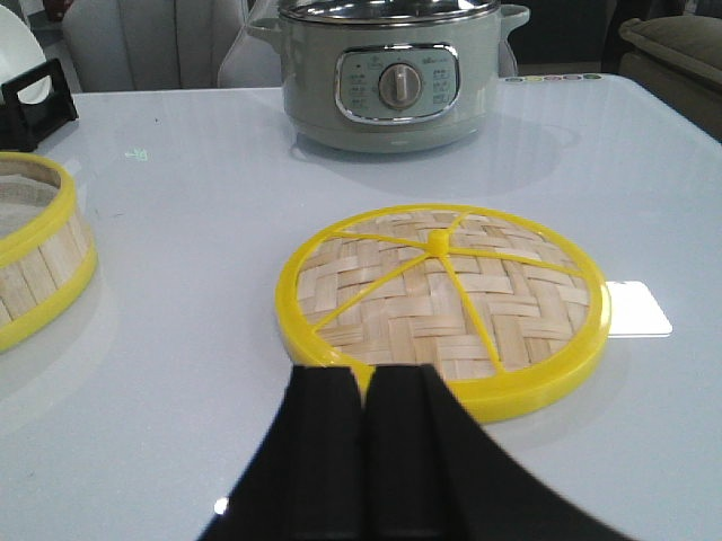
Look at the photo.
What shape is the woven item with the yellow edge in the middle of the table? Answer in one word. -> Round
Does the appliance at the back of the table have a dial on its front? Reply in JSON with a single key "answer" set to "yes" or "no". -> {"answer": "yes"}
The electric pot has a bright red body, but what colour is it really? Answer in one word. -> Green
If I drew a straight line from the electric pot @ (388, 74) to the woven lid @ (441, 295), how long would it be (cm)? -> 27.6 centimeters.
Camera distance of the woven lid @ (441, 295) (cm)? -> 34.4 centimeters.
